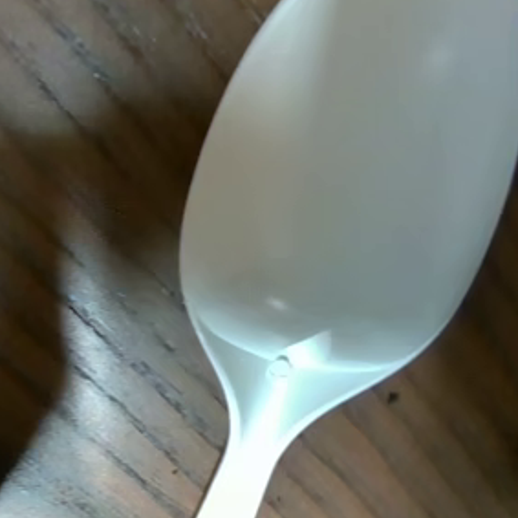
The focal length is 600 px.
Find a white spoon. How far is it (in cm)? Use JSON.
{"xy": [363, 143], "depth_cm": 7.3}
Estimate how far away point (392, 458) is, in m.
0.096
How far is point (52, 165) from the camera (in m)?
0.073
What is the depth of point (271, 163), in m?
0.074
